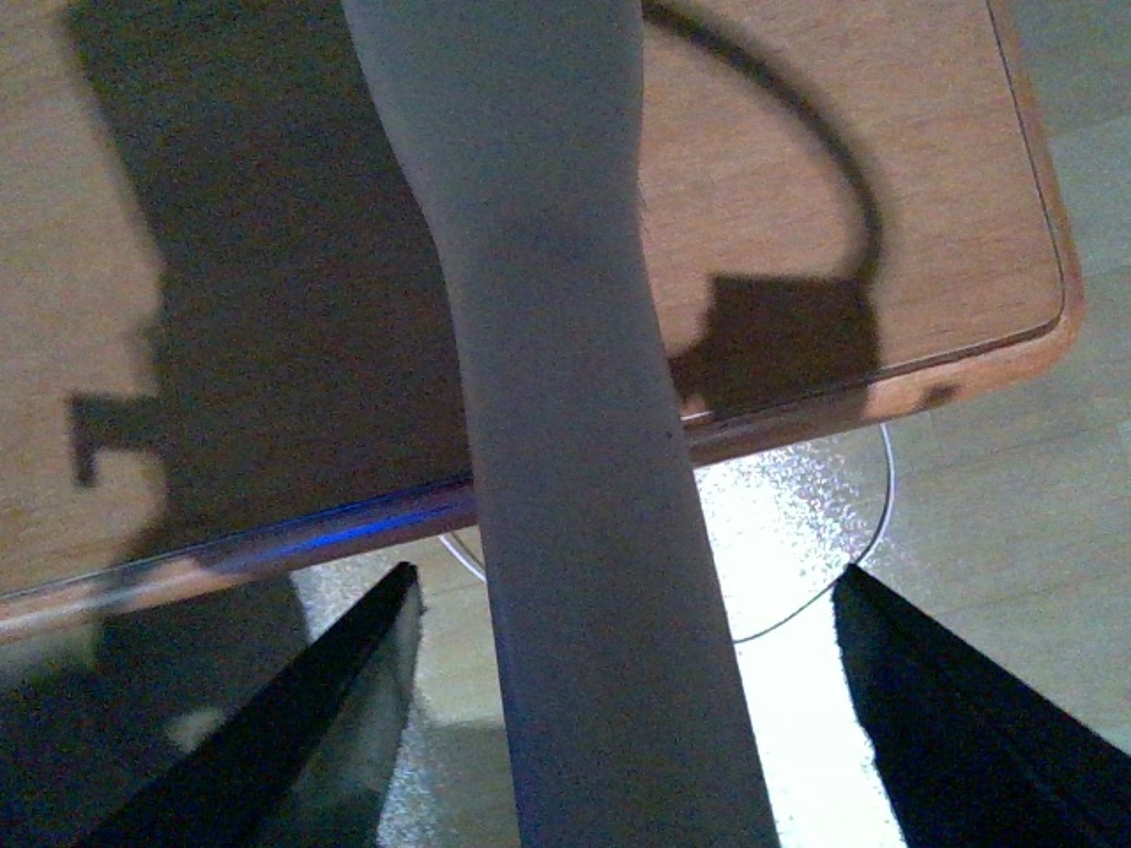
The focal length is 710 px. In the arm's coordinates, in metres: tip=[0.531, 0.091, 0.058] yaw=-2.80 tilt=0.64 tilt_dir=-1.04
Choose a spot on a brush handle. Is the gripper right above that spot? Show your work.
Brush handle: at (566, 442)
Going straight down, the gripper lands at: (620, 590)
Offset right in the image ~ -0.006 m
Offset up in the image ~ 0.019 m
Image right, in the arm's axes = (cos(yaw), sin(yaw)) = (cos(-2.80), sin(-2.80)) = (-0.942, -0.335)
Image up, in the arm's axes = (-sin(yaw), cos(yaw)) = (0.335, -0.942)
Move = offset right * image right + offset up * image up = -0.006 * (-0.942, -0.335) + 0.019 * (0.335, -0.942) = (0.012, -0.016) m
Target = tip + move = (0.531, 0.091) + (0.012, -0.016) = (0.543, 0.075) m
Distance to move = sqrt(0.012**2 + (-0.016)**2) = 0.02000 m
Lined up (within 0.02 m)? 0.02000 >= 0.02, so no
